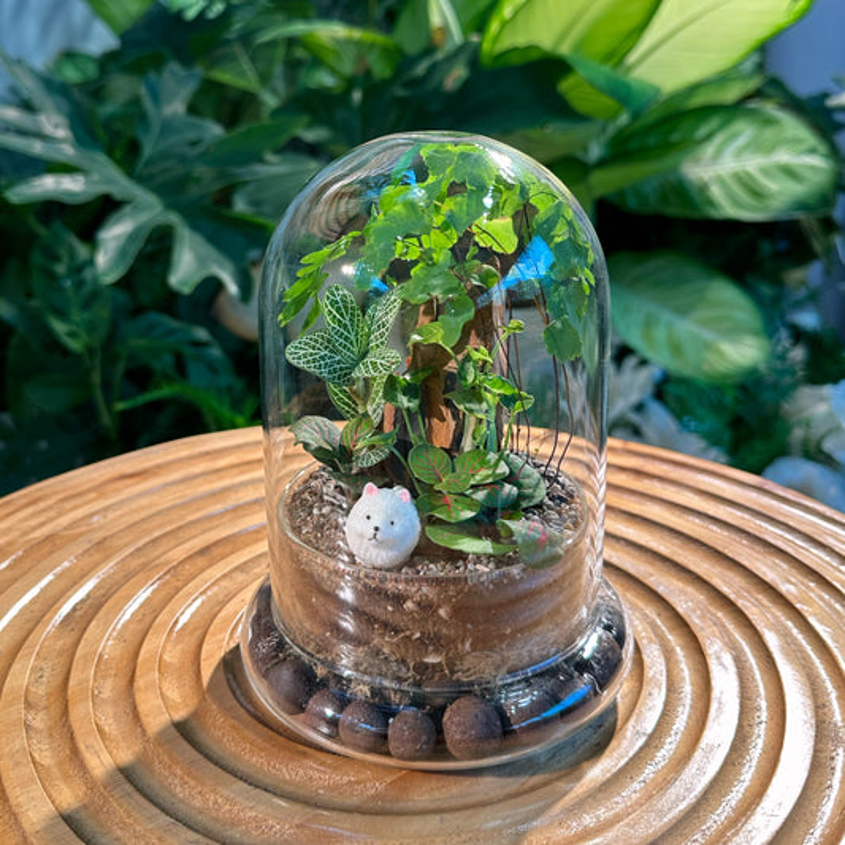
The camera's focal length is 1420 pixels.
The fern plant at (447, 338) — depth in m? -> 0.384m, roughly.
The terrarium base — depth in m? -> 0.377m, roughly.
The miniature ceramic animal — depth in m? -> 0.375m, roughly.
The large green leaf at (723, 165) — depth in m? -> 0.912m, roughly.
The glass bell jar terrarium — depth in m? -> 0.384m, roughly.
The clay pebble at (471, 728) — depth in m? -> 0.372m, roughly.
